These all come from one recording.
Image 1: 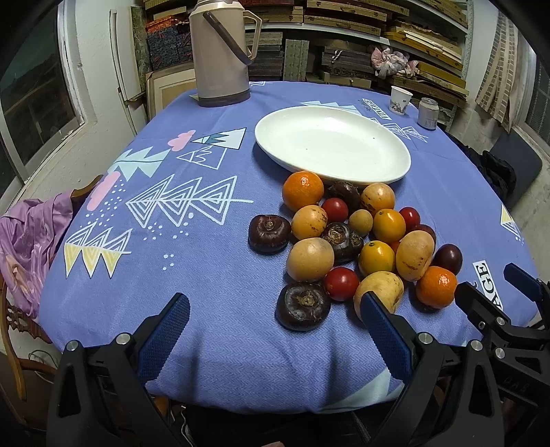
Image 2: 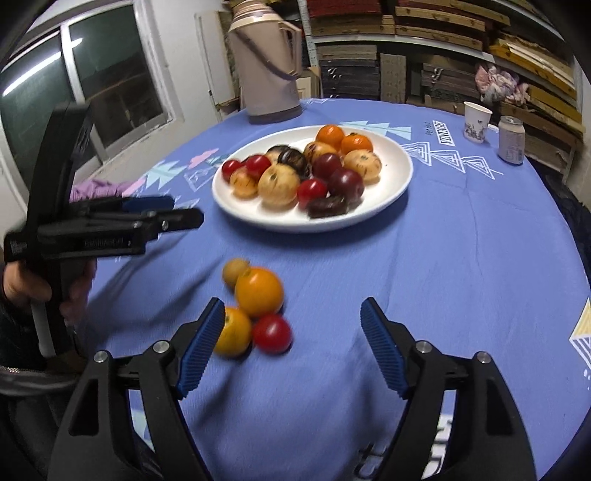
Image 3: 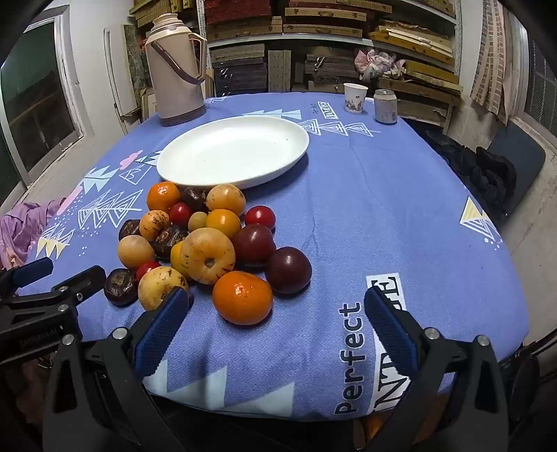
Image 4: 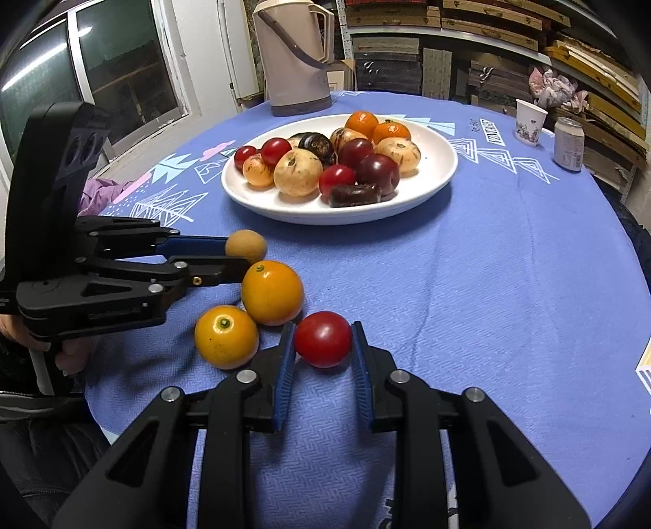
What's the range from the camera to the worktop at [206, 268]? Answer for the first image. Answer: It's 20.0 centimetres away.
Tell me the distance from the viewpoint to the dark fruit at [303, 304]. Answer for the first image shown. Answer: About 15.9 centimetres from the camera.
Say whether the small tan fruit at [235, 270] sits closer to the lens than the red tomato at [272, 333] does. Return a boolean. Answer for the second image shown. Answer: False
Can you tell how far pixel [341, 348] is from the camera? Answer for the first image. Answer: Somewhere near 15.0 centimetres.
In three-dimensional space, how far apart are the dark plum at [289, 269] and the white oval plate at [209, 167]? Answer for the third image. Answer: The distance is about 24.3 centimetres.
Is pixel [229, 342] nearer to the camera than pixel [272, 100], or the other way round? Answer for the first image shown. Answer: Pixel [229, 342] is nearer the lens.
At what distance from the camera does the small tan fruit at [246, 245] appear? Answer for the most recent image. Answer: Maybe 16.5 centimetres.
